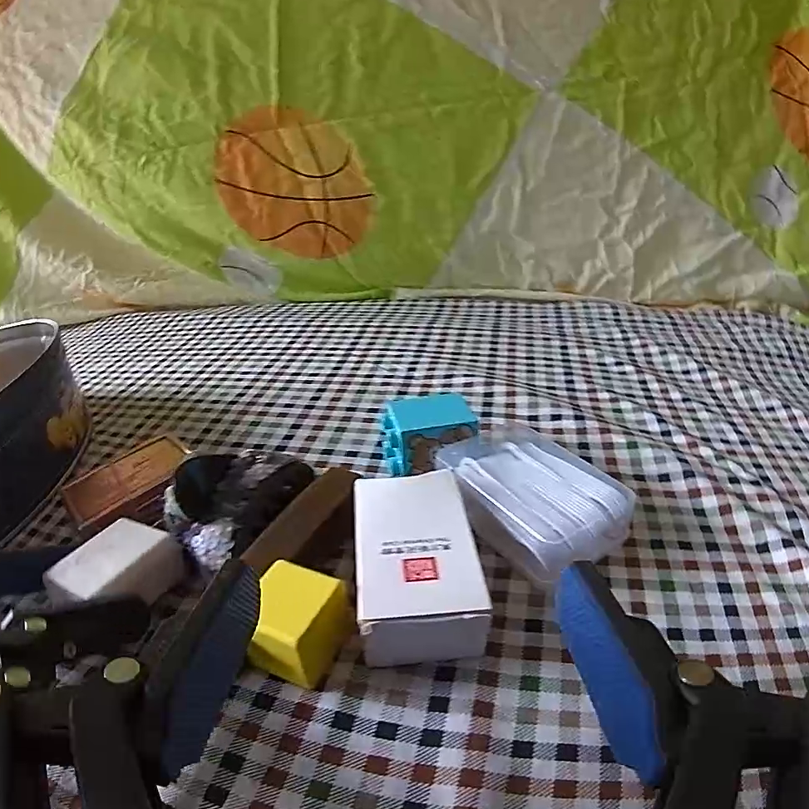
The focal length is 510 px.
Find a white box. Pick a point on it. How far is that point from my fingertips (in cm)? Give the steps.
Where the fingertips would meet: pixel (410, 574), depth ≈ 12.9 cm
White box: pixel (425, 609), depth ≈ 14.7 cm
Ahead = object depth − fingertip depth = 14.7 − 12.9 = 1.8 cm
Right of the fingertips ≈ 0.5 cm
Down from the fingertips ≈ 1.6 cm
Straight-line distance = √(ahead² + right² + down²) = √(1.8² + 0.5² + 1.6²) = 2.5 cm
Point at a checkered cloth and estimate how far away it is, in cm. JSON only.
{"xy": [808, 534], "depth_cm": 18.5}
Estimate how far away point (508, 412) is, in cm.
29.5
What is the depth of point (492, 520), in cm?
19.7
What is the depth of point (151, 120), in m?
0.393
